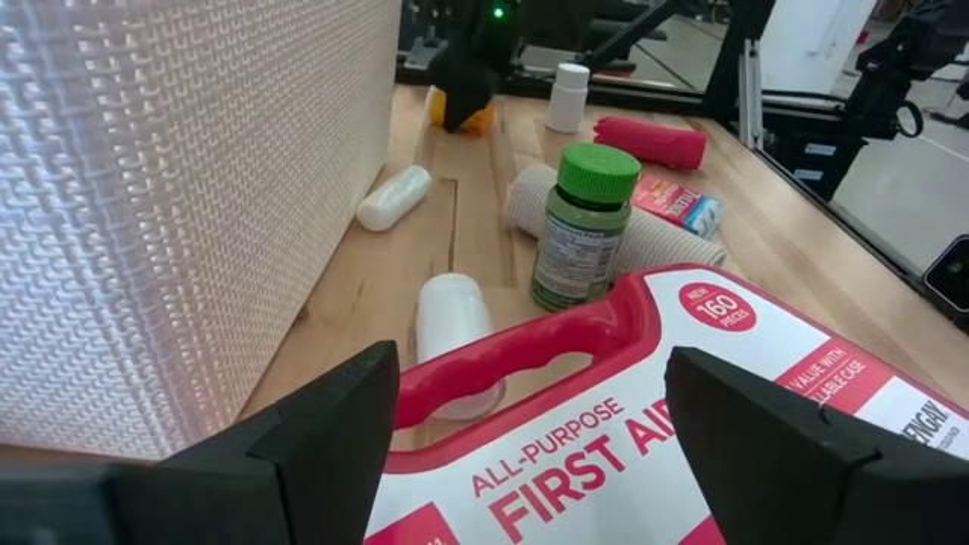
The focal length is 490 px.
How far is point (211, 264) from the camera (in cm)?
19.1
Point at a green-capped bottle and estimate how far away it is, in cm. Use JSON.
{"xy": [591, 196], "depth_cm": 31.0}
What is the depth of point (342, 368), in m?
0.09
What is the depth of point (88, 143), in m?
0.13
